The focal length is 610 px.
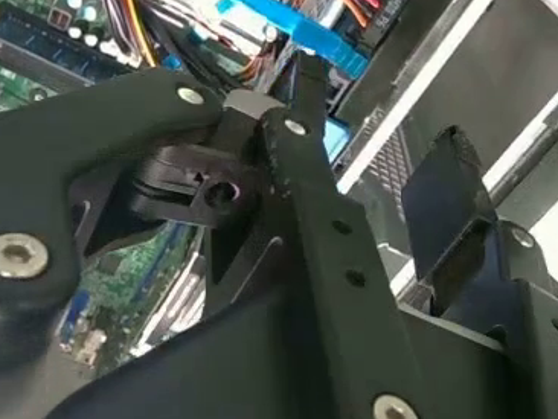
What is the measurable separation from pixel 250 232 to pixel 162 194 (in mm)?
17

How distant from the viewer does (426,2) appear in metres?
0.19

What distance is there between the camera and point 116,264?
1.496ft

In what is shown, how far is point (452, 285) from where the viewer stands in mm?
123

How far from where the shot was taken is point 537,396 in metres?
0.08

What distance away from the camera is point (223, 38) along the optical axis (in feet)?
1.06

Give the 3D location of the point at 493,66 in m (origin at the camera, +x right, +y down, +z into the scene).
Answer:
(0.105, -0.070, 0.283)

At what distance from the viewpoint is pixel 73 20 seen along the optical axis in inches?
13.39

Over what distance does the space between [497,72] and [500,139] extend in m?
0.07

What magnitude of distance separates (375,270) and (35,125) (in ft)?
0.17

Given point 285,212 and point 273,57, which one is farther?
point 273,57

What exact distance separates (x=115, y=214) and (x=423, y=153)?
0.24 m

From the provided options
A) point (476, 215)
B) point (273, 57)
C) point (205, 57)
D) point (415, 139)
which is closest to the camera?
point (476, 215)

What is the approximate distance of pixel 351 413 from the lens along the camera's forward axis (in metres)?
0.06

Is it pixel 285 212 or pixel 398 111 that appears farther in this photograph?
pixel 398 111

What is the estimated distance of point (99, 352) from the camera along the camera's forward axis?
0.47m

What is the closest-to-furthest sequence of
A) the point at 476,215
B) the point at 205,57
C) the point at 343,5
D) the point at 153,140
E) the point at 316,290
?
the point at 316,290 → the point at 153,140 → the point at 476,215 → the point at 343,5 → the point at 205,57

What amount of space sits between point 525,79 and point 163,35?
17.0 centimetres

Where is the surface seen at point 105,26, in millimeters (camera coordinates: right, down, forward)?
(-97, -103, 342)

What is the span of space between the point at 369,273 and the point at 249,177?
3.4 cm

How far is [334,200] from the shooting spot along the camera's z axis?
9.5cm

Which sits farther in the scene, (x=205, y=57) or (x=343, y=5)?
(x=205, y=57)

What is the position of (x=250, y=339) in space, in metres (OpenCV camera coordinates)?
(-0.003, 0.016, 0.077)
